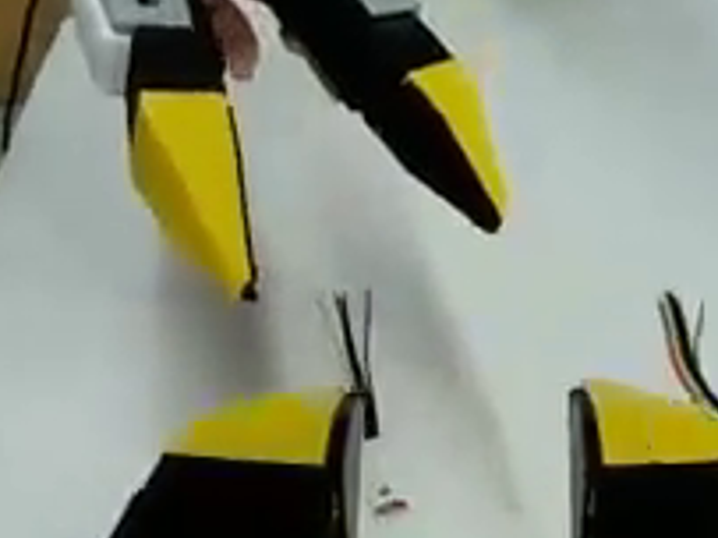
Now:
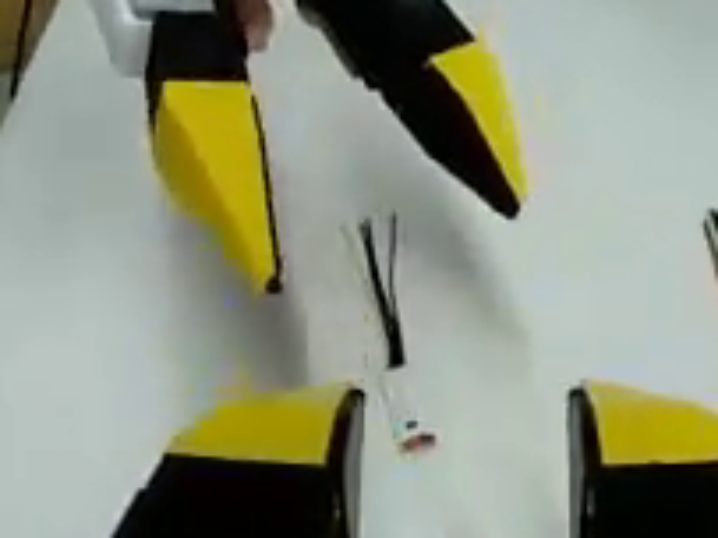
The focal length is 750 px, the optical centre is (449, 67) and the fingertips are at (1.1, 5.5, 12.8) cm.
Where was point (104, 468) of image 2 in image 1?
[94, 506]
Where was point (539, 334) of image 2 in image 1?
[504, 405]
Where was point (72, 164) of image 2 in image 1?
[63, 213]
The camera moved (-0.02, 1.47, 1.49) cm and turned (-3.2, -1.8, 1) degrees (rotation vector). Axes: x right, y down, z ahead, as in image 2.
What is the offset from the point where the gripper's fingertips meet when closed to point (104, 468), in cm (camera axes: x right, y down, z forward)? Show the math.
Same point in image 1: (94, 506)
Lens distortion: too large to triangulate
Estimated depth: about 17.6 cm
Right of the camera: about -9.9 cm
Down from the camera: about 11.5 cm
From the fingertips = (right, down, depth) - fingertips = (-9.9, 11.5, 17.6) - (1.1, 5.5, 12.8) = (-11.0, 6.0, 4.8) cm
Between the fingers? no
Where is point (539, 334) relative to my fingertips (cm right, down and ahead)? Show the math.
Same point in image 1: (504, 405)
Lens distortion: too large to triangulate
Estimated depth: about 22.1 cm
Right of the camera: about 2.8 cm
Down from the camera: about 8.3 cm
From the fingertips = (right, down, depth) - fingertips = (2.8, 8.3, 22.1) - (1.1, 5.5, 12.8) = (1.7, 2.8, 9.3) cm
Between the fingers? no
